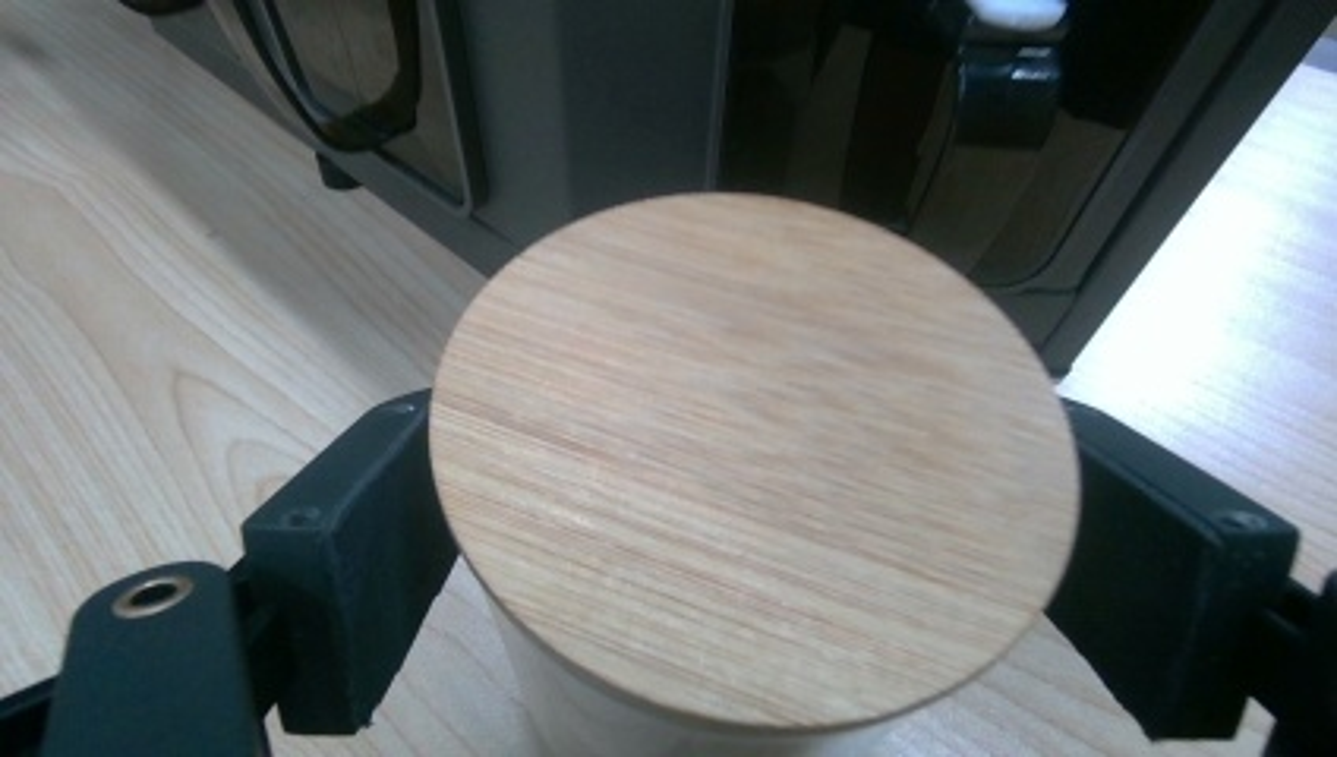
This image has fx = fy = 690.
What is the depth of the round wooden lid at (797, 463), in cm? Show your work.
Actual size ≈ 5.8 cm
Edge pixels: (433, 463), (1073, 463)
Size in the image = 1073 - 433 = 640 px
Depth = focal length · actual size / size in the image = 690 · 5.8 / 640 = 6.3 cm
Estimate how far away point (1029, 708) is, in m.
0.136
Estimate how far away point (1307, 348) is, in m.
0.208
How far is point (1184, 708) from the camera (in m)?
0.066
